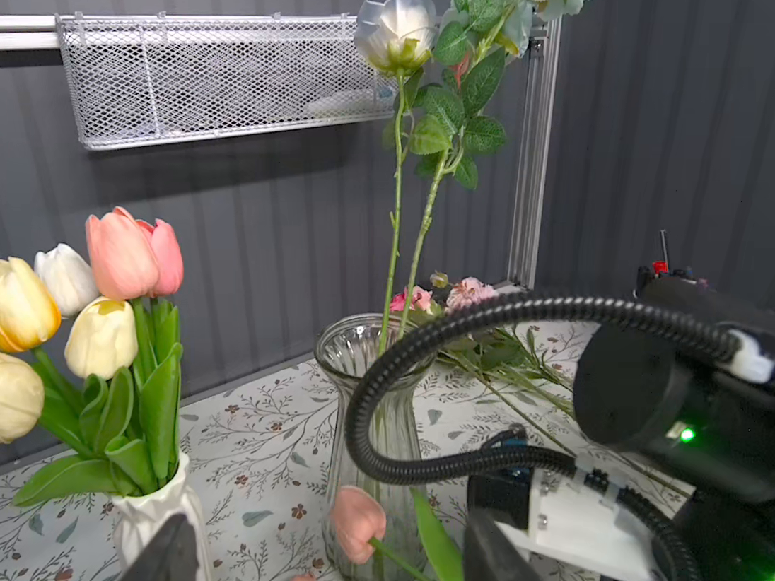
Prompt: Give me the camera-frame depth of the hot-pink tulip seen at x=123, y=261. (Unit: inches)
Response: 9.7

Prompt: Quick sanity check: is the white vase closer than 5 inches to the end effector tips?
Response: No

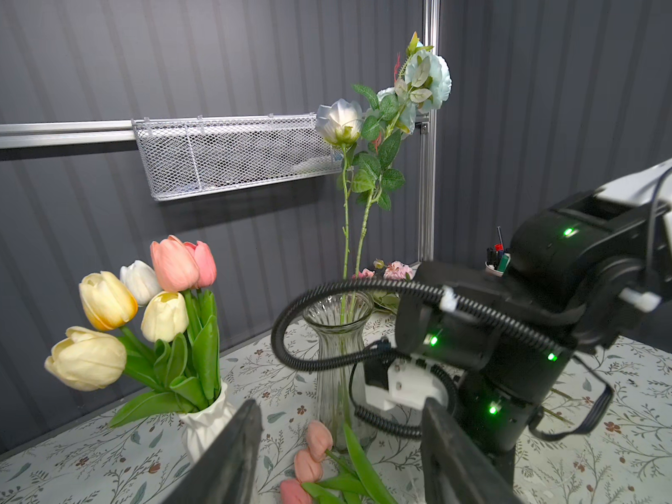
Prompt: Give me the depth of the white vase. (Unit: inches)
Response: 11.5

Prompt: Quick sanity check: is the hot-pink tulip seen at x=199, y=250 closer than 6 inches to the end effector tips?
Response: No

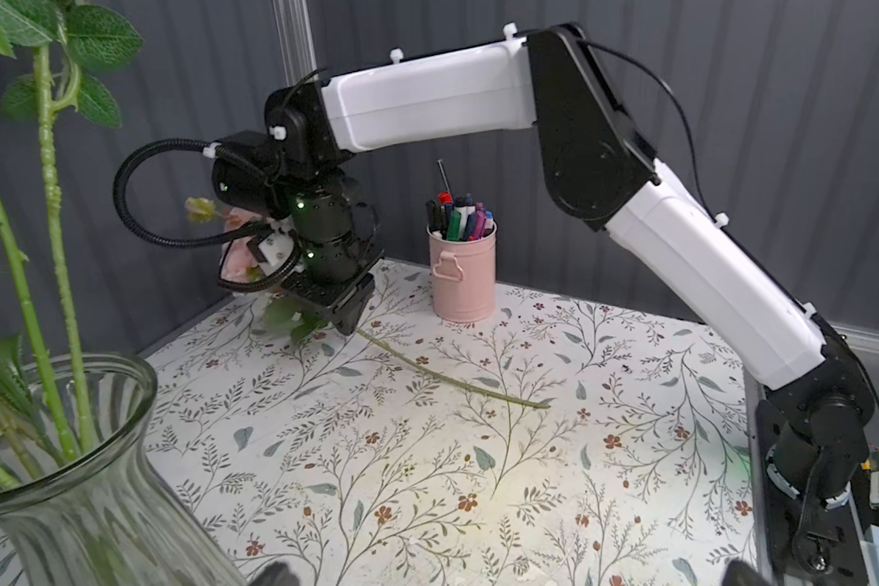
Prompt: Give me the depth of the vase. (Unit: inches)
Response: 10.1

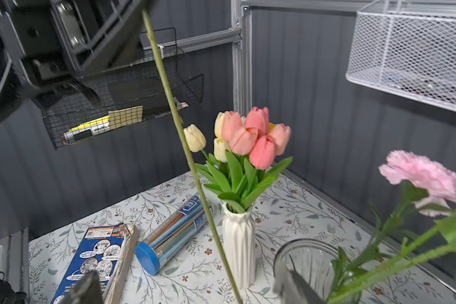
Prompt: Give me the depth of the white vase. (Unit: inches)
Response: 18.9

